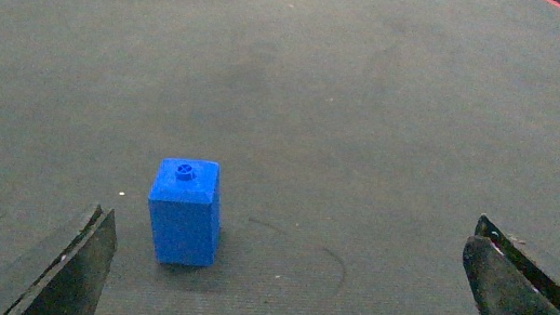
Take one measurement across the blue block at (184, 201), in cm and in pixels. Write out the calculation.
Physical size: about 8.2 cm
Edge pixels: (184, 159), (184, 264)
Size in pixels = 264 - 159 = 105 px
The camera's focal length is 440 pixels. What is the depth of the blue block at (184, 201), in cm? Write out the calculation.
Distance from the camera = focal length * physical size / size in pixels = 440 * 8.2 / 105 = 34.4 cm
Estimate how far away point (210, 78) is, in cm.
62.6
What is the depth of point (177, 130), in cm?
50.7
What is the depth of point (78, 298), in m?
0.089
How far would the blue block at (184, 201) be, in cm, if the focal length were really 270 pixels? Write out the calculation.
Distance from the camera = focal length * physical size / size in pixels = 270 * 8.2 / 105 = 21.1 cm
